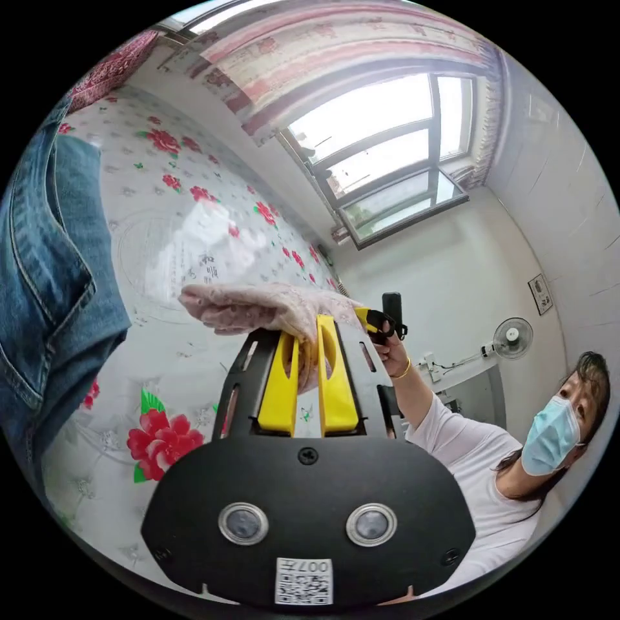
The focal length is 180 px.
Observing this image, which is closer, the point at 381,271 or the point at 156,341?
the point at 156,341

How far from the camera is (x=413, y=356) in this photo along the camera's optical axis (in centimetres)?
170.9

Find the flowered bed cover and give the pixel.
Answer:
(194, 226)

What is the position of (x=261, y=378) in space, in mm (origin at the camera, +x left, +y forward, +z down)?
(23, 77, 28)

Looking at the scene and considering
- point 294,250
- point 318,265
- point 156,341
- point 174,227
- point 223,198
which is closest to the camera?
point 156,341

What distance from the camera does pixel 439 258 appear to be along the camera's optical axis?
1652mm

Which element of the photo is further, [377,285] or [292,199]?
[377,285]

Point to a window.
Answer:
[381,155]

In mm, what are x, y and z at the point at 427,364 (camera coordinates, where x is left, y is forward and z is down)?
(-1190, 1618, 499)

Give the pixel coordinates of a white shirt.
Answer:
(484, 478)

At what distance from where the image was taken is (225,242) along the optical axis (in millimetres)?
584

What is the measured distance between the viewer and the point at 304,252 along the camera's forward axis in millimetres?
1429

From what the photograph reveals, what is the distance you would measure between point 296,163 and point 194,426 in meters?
1.559

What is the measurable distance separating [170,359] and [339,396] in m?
0.361

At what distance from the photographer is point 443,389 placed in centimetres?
151.6

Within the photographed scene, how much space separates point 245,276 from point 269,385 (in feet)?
1.995

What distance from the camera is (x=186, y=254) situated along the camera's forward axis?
411mm

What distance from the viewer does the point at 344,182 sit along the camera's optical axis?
159.4 cm

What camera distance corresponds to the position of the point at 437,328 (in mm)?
1625

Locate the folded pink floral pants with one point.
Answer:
(258,308)

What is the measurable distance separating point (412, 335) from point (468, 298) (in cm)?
74.8
